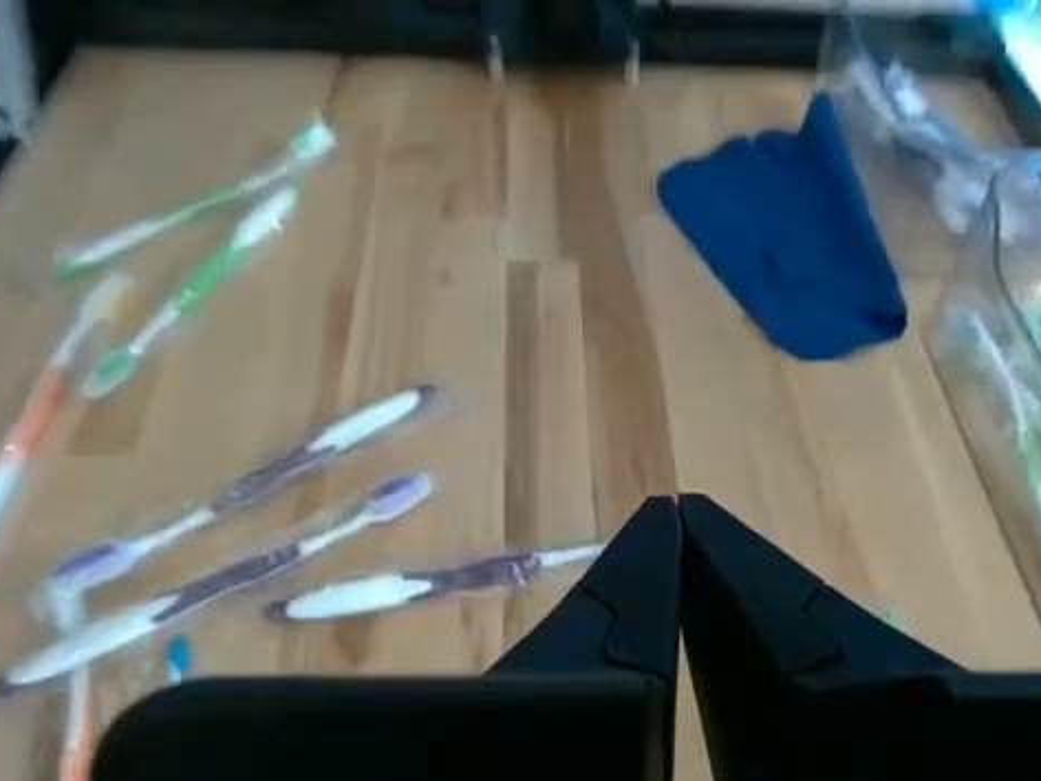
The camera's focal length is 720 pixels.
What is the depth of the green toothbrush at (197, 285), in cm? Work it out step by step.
Actual size ≈ 17.0 cm
Edges: (85, 397), (294, 191)
Size in the image = √((294 - 85)² + (397 - 191)²) = 293 px
Distance = focal length · actual size / size in the image = 720 · 17.0 / 293 = 41.8 cm
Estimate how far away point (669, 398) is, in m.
0.396
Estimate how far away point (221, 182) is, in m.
0.457
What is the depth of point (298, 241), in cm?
43.4
